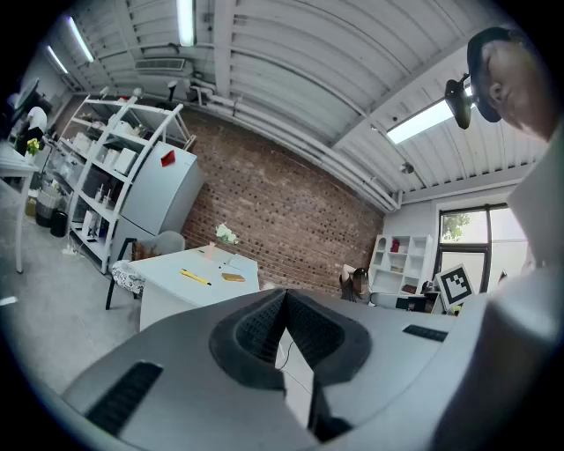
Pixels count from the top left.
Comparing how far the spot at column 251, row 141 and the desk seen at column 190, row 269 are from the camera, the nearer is the desk seen at column 190, row 269.
